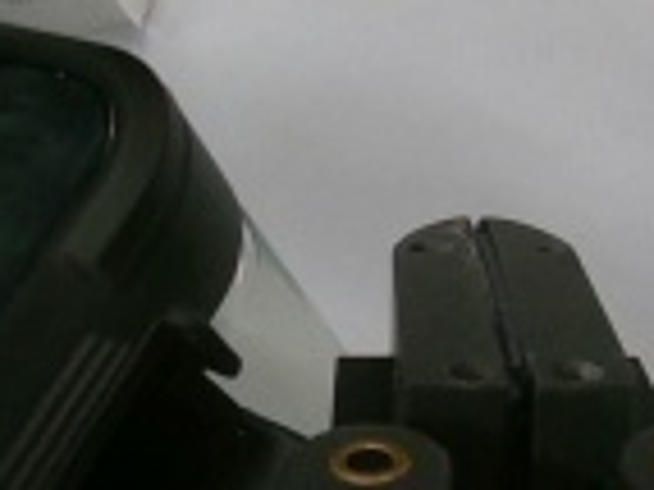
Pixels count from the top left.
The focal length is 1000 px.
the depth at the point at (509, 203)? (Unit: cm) 18.6 cm.
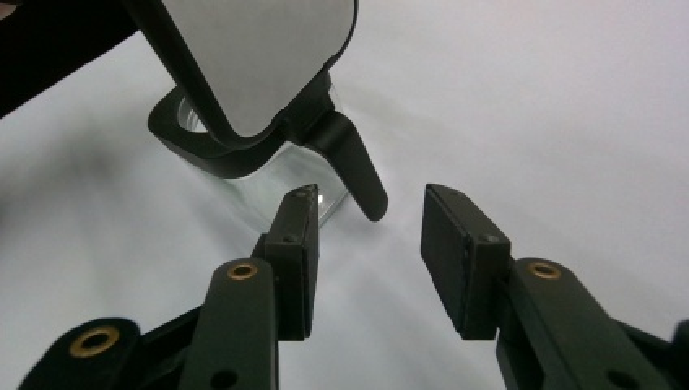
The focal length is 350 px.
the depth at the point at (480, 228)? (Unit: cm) 7.9 cm.
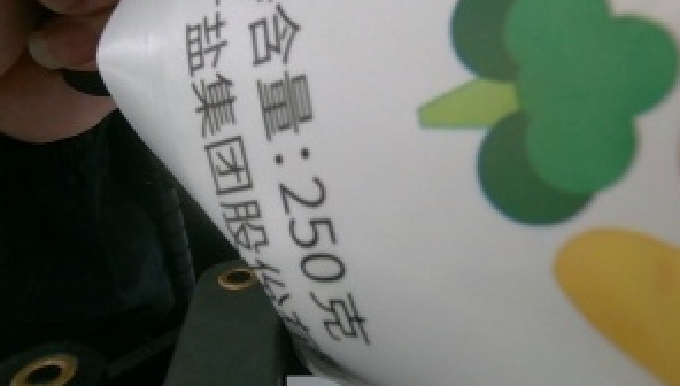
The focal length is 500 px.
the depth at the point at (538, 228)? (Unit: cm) 5.4 cm.
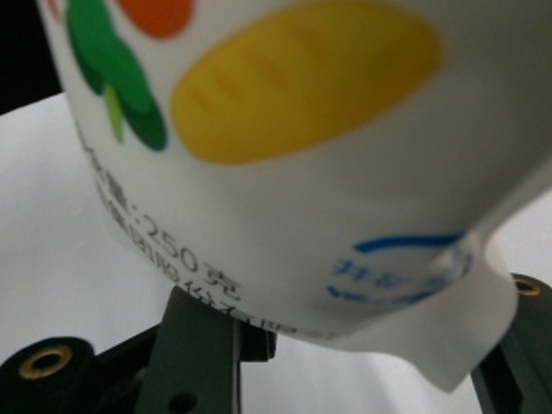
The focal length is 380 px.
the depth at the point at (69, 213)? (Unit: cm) 23.1 cm.
